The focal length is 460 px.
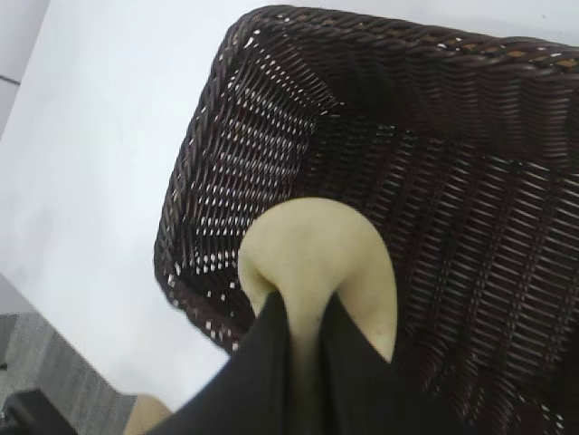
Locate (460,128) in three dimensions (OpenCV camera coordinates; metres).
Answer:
(0.101, -0.048, 0.280)

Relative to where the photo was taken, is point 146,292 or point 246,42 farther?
point 146,292

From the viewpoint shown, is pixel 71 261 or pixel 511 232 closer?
pixel 511 232

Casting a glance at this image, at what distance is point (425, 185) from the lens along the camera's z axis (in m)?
0.306

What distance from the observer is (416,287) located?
296mm

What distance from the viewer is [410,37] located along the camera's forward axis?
0.226 meters

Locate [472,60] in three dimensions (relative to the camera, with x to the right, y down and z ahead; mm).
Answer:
(81, -66, 210)

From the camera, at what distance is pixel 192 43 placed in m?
0.470

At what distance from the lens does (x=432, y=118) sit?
28.5 cm

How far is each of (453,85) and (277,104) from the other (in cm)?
13.1

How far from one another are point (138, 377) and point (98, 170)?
0.221 metres

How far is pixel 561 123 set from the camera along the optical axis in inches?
8.69

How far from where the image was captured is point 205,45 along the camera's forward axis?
1.509 ft

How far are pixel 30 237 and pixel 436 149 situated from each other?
464mm

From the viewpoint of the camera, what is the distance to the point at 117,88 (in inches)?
20.21

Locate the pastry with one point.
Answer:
(312, 249)

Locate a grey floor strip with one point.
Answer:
(35, 362)

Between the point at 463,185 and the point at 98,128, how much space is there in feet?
1.308
